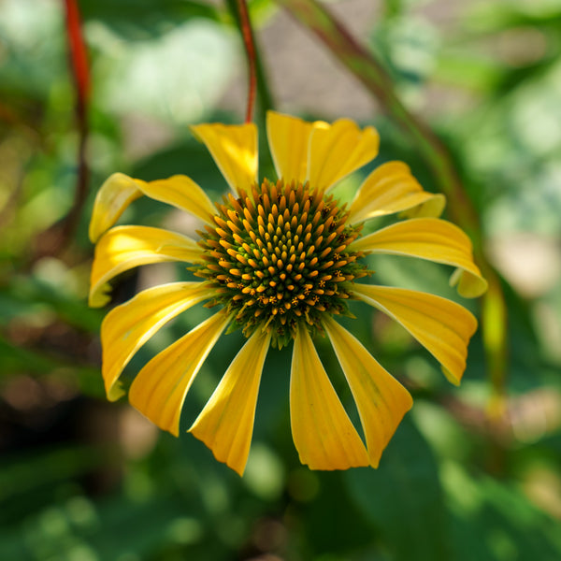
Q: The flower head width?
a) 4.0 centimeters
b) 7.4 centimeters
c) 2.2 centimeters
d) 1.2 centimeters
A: b
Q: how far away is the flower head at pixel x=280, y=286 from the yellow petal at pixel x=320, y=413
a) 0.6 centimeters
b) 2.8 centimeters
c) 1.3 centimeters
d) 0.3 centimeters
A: b
